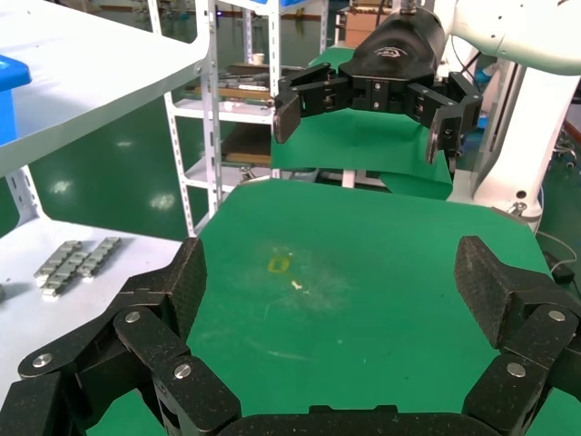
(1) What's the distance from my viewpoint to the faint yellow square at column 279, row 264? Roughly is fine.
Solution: Roughly 673 mm from the viewpoint.
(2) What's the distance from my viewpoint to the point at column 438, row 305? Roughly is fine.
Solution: Roughly 600 mm from the viewpoint.
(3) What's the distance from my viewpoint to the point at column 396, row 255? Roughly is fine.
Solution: Roughly 706 mm from the viewpoint.
